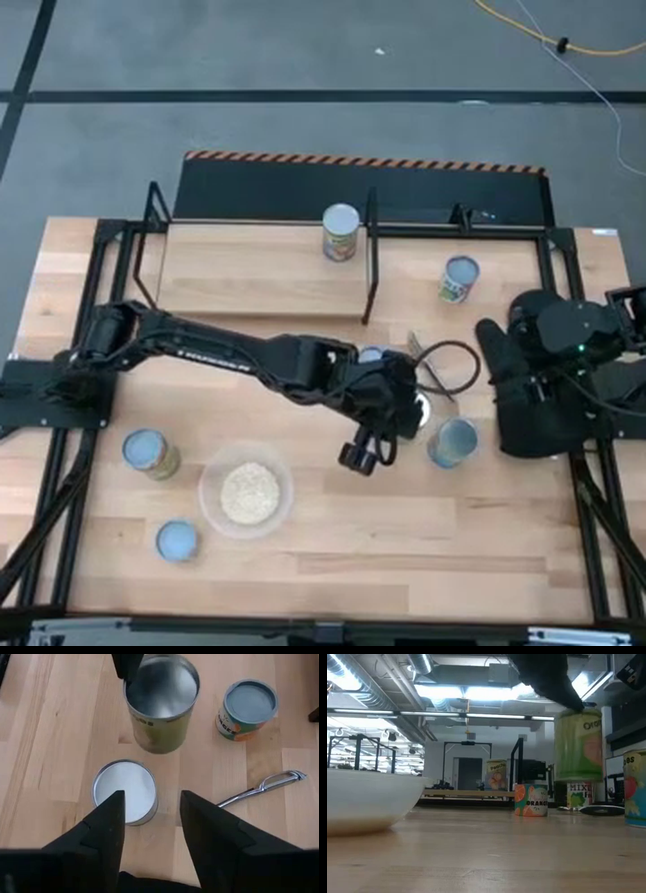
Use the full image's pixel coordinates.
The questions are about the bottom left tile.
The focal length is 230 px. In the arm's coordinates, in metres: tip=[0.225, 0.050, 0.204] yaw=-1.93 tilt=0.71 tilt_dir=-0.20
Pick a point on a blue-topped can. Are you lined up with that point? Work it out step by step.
Blue-topped can: at (248, 708)
Going straight down, the gripper lands at: (159, 832)
Offset right in the image ≈ 0.121 m
Offset up in the image ≈ 0.150 m
Image right, in the arm's axes = (cos(yaw), sin(yaw)) = (cos(-1.93), sin(-1.93)) = (-0.352, -0.936)
Image up, in the arm's axes = (-sin(yaw), cos(yaw)) = (0.936, -0.352)
Move = offset right × image right + offset up × image up = 0.121 × (-0.352, -0.936) + 0.150 × (0.936, -0.352) = (0.098, -0.166) m
New position = tip + move = (0.225, 0.050) + (0.098, -0.166) = (0.323, -0.116) m
Length of the move = √(0.098² + (-0.166)²) = 0.193 m
Lined up (within 0.02 m)? 0.193 ≥ 0.02, so no
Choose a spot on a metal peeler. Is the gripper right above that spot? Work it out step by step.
Metal peeler: at (260, 788)
Going straight down, the gripper lands at: (159, 832)
Offset right in the image ≈ 0.135 m
Offset up in the image ≈ 0.055 m
Image right, in the arm's axes = (cos(yaw), sin(yaw)) = (cos(-1.93), sin(-1.93)) = (-0.352, -0.936)
Image up, in the arm's axes = (-sin(yaw), cos(yaw)) = (0.936, -0.352)
Move = offset right × image right + offset up × image up = 0.135 × (-0.352, -0.936) + 0.055 × (0.936, -0.352) = (0.004, -0.146) m
New position = tip + move = (0.225, 0.050) + (0.004, -0.146) = (0.229, -0.096) m
Length of the move = √(0.004² + (-0.146)²) = 0.146 m
Lined up (within 0.02 m)? 0.146 ≥ 0.02, so no
